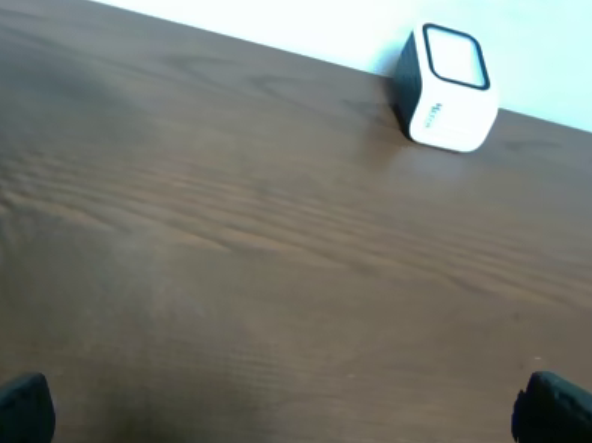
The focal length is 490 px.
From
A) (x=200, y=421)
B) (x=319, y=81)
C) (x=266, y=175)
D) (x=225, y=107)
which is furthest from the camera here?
(x=319, y=81)

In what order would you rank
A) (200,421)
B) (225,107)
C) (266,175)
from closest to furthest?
(200,421) → (266,175) → (225,107)

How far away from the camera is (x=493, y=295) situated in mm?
370

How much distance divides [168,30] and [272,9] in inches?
4.69

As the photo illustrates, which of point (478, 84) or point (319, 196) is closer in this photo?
point (319, 196)

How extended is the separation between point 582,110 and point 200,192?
1.882 ft

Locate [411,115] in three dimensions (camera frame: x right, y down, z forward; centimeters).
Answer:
(11.6, -10.7, 49.8)

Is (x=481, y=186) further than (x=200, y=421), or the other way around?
(x=481, y=186)

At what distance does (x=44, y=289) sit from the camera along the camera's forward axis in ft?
0.840

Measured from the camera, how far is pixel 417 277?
357 mm

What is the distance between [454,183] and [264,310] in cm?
26.6

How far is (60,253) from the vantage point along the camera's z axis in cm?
27.7

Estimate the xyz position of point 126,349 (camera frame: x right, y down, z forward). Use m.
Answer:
(-0.087, 0.066, 0.246)

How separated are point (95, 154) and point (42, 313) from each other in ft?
0.462

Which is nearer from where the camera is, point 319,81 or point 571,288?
point 571,288

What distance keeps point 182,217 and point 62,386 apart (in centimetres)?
13.7

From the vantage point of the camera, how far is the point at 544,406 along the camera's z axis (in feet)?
0.275

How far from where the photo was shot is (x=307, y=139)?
45.0 centimetres

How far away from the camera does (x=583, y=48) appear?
61.1cm

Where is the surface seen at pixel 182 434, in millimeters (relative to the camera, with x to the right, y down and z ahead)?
(-53, 100, 224)

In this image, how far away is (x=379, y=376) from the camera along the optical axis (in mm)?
283

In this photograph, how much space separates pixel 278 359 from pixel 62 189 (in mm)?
179

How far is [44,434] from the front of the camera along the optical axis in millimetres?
92
